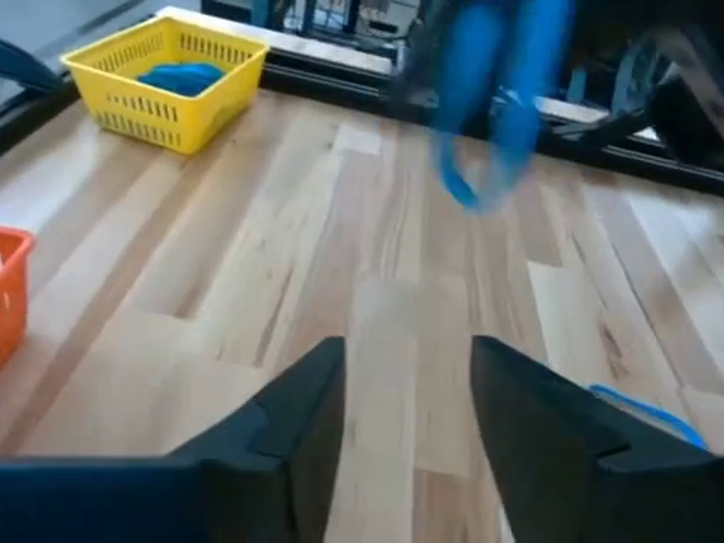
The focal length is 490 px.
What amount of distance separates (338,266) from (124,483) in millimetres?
310

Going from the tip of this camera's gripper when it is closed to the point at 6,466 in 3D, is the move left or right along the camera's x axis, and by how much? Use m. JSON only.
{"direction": "left", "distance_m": 0.037}

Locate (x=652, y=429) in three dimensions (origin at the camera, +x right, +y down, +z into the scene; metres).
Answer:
(0.039, 0.021, 0.064)

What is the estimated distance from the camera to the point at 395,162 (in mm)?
467

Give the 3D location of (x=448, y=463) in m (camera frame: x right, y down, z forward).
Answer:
(0.045, 0.099, 0.249)

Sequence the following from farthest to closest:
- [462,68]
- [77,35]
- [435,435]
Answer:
[77,35] > [435,435] > [462,68]

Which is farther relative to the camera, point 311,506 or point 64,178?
point 64,178

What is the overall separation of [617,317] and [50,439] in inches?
14.26

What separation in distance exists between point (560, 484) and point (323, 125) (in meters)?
0.467

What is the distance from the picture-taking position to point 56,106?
413 mm

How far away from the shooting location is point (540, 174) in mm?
506

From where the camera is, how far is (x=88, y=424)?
0.230 metres

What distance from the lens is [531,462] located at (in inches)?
2.97

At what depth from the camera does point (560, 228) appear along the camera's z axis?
0.435 metres

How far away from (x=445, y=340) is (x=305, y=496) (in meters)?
0.253

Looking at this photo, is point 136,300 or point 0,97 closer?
point 136,300

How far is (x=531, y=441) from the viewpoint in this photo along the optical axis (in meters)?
0.075

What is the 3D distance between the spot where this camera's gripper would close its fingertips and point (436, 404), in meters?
0.177

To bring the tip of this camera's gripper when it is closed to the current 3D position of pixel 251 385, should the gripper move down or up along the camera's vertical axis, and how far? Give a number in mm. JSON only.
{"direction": "down", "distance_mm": 41}

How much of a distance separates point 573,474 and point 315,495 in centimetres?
3.7

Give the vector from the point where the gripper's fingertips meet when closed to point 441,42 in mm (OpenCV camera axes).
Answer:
(9, -80, 18)

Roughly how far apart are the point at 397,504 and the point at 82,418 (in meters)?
0.154

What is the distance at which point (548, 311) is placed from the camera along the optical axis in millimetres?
351

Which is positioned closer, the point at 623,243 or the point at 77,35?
the point at 623,243

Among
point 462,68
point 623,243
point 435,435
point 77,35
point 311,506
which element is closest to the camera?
point 311,506

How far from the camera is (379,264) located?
35.4cm

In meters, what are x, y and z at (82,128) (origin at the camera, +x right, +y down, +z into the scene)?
(-0.233, -0.119, 0.408)
